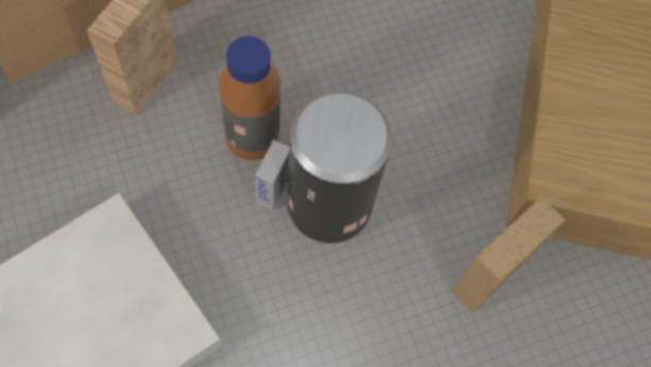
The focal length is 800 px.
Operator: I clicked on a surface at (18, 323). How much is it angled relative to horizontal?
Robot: 0°
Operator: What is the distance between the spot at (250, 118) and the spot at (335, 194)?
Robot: 96 mm
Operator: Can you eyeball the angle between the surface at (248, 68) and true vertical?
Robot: 88°
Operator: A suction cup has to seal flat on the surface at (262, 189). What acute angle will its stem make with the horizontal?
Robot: 0°
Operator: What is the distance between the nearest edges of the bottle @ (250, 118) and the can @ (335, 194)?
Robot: 31 mm
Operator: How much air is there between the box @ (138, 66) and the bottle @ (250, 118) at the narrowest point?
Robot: 67 mm
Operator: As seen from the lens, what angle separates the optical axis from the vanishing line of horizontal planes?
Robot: 66°
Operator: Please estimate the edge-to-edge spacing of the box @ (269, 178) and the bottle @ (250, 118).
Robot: 13 mm
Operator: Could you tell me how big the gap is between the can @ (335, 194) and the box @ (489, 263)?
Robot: 81 mm
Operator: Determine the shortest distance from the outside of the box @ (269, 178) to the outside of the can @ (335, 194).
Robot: 4 mm
